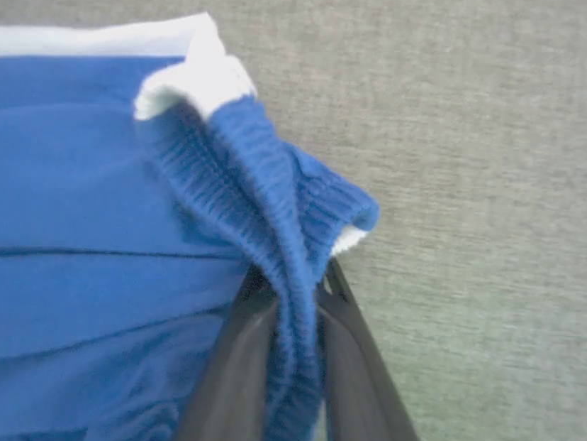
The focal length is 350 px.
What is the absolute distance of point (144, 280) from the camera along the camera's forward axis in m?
0.09

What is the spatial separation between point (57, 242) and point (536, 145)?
0.14 m

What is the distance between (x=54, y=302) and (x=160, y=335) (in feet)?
0.10

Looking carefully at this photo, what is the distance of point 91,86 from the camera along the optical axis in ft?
0.32

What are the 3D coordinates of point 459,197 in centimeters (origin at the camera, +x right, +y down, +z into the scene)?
(4.6, -0.7, 9.9)

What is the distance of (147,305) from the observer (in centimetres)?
9.2

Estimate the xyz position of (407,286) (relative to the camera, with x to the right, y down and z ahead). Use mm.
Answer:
(32, 18, 99)

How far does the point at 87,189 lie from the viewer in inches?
3.67

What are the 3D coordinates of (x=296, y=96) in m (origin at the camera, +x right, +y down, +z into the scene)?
(0.001, -0.036, 0.102)

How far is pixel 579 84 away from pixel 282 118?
3.39 inches

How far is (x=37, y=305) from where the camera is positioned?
0.294 ft

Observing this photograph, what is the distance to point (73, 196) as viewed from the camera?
0.305ft

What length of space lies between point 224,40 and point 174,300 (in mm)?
76

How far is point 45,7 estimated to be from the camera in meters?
0.11

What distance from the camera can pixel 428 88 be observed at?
0.10 m

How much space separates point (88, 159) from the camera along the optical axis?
94 mm

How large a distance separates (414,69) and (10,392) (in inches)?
5.56

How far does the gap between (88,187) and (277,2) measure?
0.253 ft
